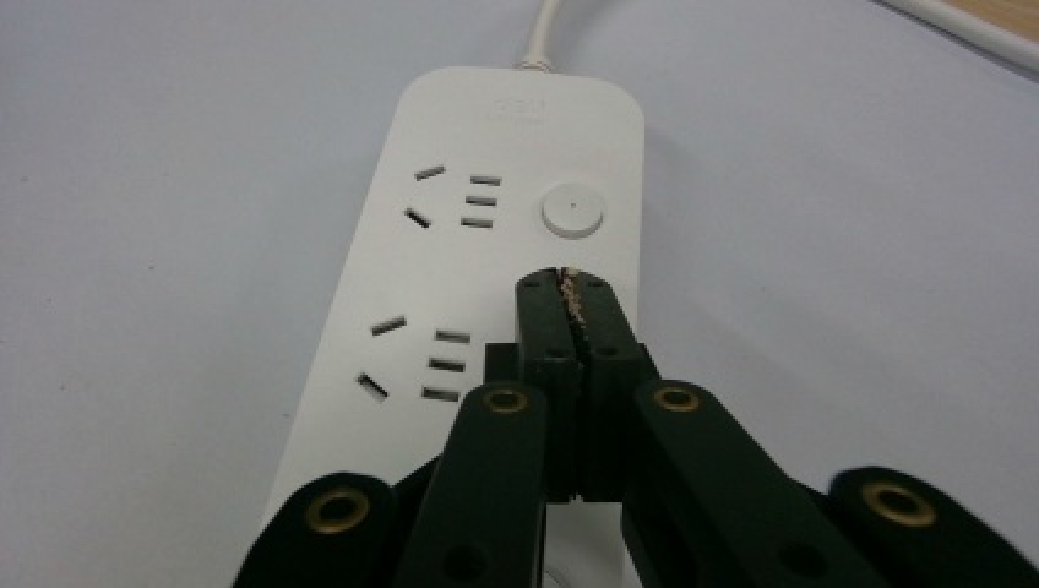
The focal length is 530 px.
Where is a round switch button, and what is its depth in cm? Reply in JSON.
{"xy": [572, 211], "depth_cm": 12.5}
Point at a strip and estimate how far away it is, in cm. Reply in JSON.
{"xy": [491, 246], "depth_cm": 12.3}
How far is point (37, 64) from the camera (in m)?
0.201
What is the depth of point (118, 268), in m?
0.158
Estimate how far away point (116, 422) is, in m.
0.136
